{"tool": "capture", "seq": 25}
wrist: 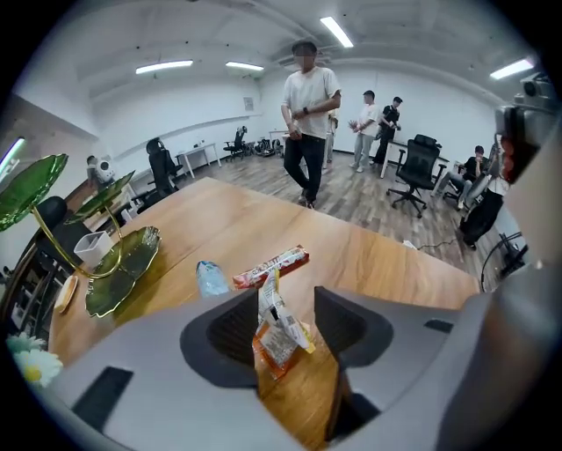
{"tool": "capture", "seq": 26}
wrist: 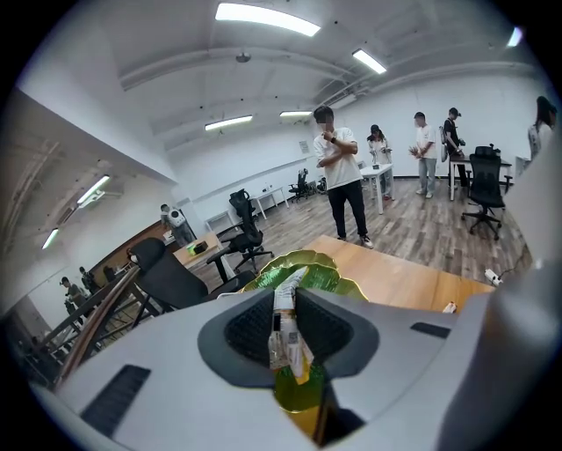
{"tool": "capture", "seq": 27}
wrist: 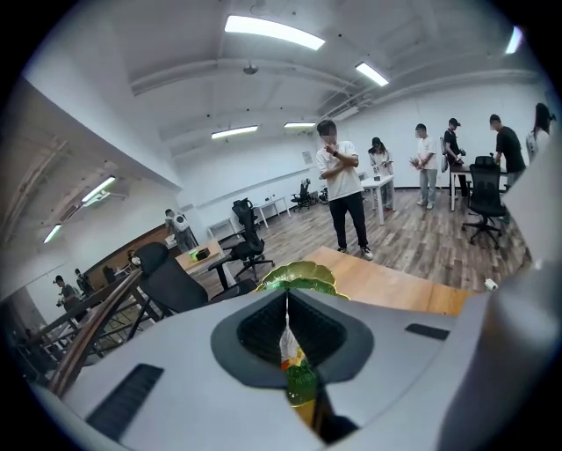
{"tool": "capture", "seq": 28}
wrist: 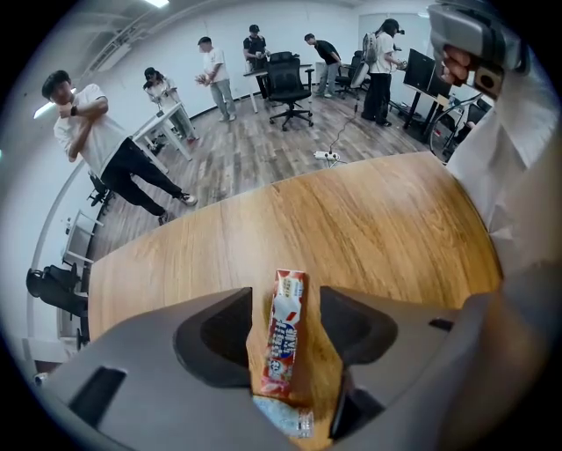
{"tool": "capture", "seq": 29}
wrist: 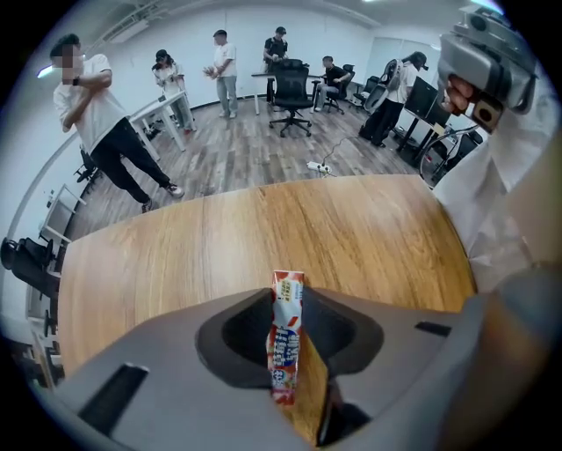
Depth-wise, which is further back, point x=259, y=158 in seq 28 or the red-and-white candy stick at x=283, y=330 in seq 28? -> point x=259, y=158 in seq 28
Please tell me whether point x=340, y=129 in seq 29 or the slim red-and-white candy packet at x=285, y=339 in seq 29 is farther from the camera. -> point x=340, y=129 in seq 29
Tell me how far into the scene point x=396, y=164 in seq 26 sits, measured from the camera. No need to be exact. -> about 3.2 metres
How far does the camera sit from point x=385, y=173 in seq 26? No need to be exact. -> about 2.4 metres
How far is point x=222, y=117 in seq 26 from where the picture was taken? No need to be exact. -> about 2.8 metres
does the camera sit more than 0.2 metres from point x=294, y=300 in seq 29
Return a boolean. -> false
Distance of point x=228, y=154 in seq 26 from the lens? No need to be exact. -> about 3.9 metres
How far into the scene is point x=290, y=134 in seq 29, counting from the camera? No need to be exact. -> about 1.7 metres
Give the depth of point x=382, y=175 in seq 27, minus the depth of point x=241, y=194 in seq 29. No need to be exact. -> 2.2 metres
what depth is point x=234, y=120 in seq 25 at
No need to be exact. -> about 4.0 metres
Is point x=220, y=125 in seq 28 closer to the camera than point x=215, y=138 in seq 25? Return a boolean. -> true
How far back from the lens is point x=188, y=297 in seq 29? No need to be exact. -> about 0.1 metres
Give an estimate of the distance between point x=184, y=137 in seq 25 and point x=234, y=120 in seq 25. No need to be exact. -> about 2.0 metres
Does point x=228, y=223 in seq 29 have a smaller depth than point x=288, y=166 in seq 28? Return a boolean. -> true
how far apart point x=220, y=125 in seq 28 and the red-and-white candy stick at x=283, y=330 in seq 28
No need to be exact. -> about 3.2 metres
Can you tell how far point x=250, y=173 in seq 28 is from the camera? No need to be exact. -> about 1.3 metres
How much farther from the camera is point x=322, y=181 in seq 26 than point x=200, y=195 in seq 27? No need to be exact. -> 1.2 metres
